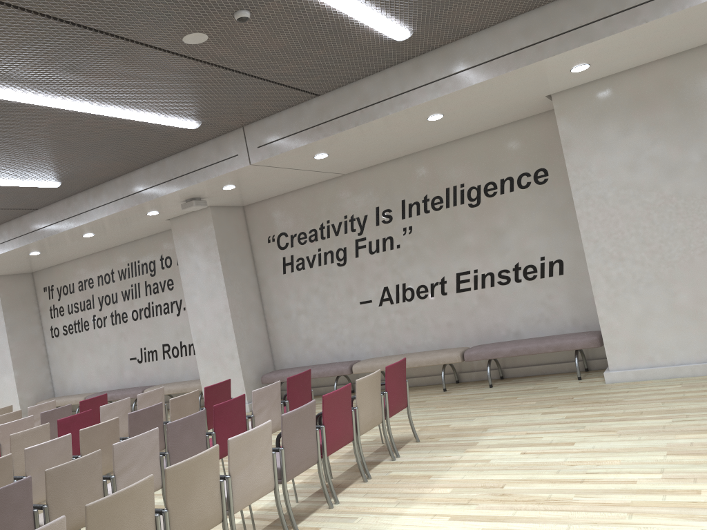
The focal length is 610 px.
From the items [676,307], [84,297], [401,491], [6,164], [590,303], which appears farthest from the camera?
[84,297]

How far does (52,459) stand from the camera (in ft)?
18.2

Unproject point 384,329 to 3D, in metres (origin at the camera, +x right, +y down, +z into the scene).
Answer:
(0.50, 1.02, 9.75)

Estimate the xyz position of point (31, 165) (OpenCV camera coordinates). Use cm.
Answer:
(-407, -126, 773)

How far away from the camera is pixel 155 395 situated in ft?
26.5

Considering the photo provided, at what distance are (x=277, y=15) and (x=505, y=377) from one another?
5922 millimetres

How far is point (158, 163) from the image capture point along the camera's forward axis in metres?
8.71

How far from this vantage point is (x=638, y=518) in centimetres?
372

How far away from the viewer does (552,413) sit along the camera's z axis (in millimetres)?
6407

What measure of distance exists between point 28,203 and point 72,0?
21.1 feet

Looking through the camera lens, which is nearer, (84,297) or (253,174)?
(253,174)

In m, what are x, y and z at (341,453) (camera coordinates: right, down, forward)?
(-0.13, 2.00, 6.52)

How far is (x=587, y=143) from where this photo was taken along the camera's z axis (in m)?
7.20

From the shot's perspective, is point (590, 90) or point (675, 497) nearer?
point (675, 497)

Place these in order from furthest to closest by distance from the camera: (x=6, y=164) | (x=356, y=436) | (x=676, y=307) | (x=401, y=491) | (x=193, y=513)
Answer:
(x=6, y=164) > (x=676, y=307) > (x=356, y=436) > (x=401, y=491) > (x=193, y=513)

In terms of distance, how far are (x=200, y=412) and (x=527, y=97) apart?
5.07 meters

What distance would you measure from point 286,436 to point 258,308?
644cm

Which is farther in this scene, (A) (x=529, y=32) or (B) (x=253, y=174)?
(B) (x=253, y=174)

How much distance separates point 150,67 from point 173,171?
317 centimetres

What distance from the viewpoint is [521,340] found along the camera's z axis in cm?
826

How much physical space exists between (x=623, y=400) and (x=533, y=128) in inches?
151

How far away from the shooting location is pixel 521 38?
6.00m

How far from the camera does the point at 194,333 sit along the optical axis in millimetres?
10735
